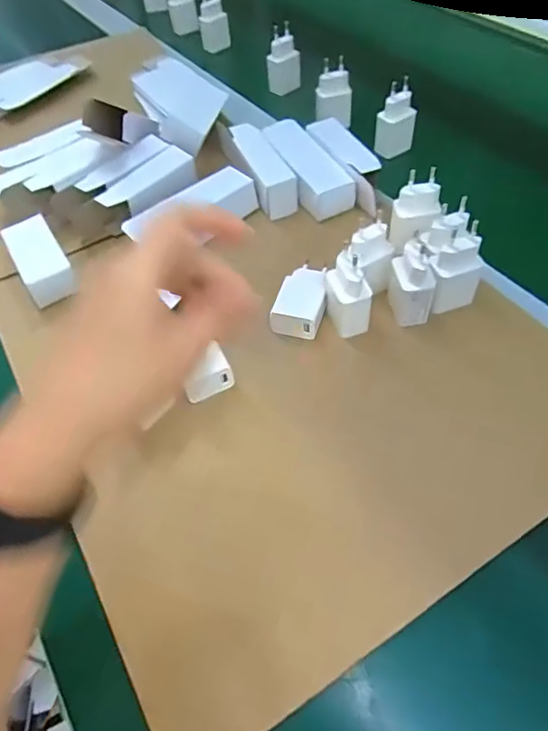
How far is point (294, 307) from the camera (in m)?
0.431
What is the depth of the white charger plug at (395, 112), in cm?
57.8
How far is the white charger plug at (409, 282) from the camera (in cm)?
41.4
